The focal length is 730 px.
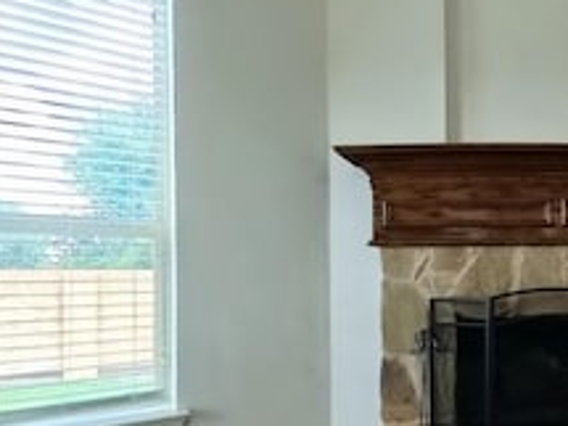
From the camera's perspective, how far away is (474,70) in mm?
3232

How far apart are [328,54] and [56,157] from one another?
123 cm

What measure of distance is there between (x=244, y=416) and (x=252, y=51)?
1490 millimetres

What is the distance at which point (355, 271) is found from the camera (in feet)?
10.7

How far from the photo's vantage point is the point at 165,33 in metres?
3.04

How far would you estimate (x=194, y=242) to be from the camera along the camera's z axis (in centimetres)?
300

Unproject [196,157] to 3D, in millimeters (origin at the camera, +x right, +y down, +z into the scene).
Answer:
(-294, -205, 3034)

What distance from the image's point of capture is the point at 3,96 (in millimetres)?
2728

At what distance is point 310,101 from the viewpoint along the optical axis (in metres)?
3.34

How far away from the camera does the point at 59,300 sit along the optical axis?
280 cm

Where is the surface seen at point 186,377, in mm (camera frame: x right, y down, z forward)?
(-341, 631, 2964)

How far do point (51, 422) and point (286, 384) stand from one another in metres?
0.89

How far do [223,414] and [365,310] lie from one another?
0.72m

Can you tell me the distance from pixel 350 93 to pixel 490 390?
4.78 ft

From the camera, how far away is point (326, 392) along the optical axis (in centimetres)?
328

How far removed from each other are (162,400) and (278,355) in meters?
0.49

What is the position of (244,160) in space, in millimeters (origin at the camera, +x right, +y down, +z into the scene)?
(-126, -208, 3143)

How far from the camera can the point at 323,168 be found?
3338 millimetres
